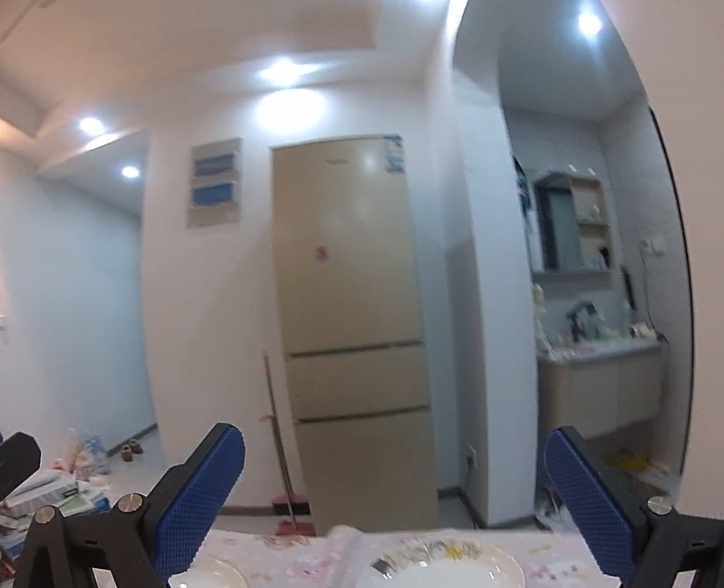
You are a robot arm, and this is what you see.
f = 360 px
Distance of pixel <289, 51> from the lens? about 1.56 metres
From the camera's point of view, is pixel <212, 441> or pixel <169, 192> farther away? pixel <169, 192>
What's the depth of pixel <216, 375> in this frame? about 1.73 metres
